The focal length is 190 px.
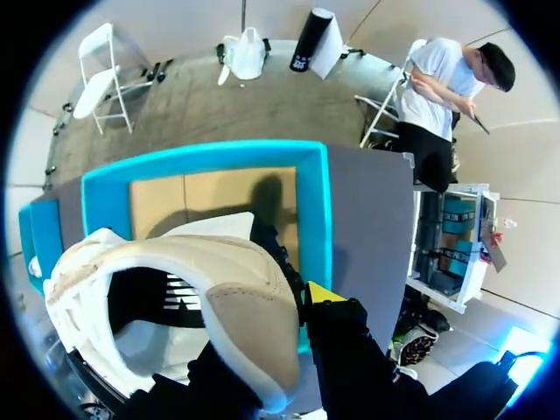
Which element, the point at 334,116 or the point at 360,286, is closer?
the point at 360,286

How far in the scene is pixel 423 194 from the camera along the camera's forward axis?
3.881ft

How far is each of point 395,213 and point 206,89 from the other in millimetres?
1302

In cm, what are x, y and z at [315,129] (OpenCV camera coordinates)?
(15.1, -56.8, 111.7)

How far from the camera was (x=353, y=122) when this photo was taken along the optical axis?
3.868ft

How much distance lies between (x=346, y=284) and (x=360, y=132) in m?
1.172

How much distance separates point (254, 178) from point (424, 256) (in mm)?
1393

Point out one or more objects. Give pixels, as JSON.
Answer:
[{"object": "beige-and-white sneaker", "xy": [209, 289]}]

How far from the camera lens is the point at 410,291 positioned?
47.99 inches

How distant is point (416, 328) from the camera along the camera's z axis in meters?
0.970

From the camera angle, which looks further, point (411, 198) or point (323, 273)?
point (411, 198)

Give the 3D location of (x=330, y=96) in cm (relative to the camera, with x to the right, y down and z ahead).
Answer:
(27.6, -86.7, 112.8)

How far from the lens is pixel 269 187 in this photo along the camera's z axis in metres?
0.331

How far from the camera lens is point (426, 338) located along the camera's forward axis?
805 millimetres

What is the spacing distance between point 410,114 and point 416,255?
3.450ft

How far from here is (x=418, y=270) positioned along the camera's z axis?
1.175m

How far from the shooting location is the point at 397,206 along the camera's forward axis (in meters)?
0.406

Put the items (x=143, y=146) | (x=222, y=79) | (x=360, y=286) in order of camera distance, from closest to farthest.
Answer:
(x=360, y=286)
(x=143, y=146)
(x=222, y=79)
